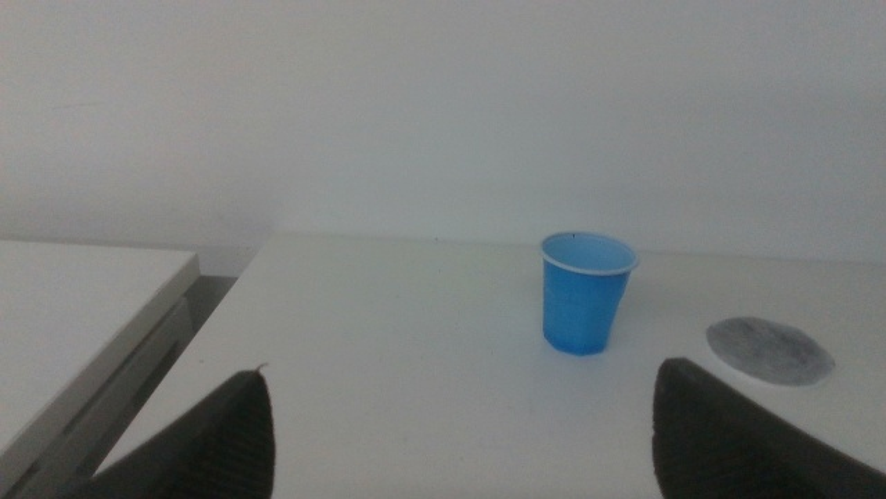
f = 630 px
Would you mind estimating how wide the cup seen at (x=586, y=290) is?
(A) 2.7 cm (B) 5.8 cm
B
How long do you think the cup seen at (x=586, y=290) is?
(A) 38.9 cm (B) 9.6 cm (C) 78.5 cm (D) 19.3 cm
B
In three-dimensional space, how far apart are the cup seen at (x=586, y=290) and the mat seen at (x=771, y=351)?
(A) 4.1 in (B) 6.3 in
B
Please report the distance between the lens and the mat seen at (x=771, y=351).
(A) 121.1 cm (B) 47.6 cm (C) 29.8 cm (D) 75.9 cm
B
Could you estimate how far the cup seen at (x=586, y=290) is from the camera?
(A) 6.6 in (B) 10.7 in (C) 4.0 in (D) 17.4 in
D
